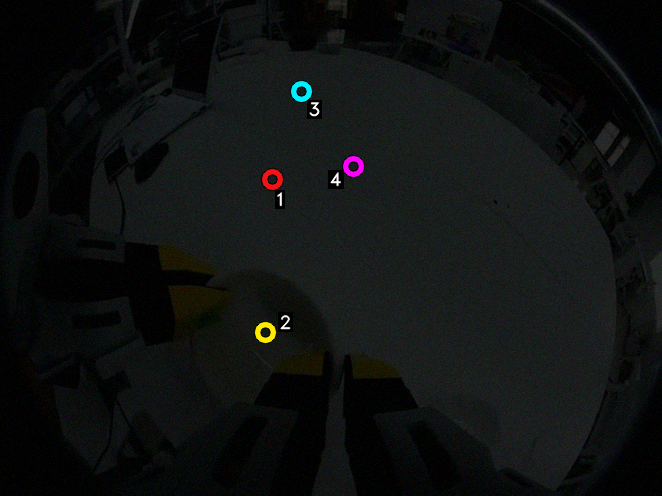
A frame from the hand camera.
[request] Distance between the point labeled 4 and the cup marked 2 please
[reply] approx 10.3 inches
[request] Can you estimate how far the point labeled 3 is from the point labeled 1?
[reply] Approximately 12.5 inches.
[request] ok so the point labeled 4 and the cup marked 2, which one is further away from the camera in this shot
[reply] My answer is the point labeled 4.
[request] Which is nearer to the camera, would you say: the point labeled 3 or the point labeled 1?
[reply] The point labeled 1, it seems.
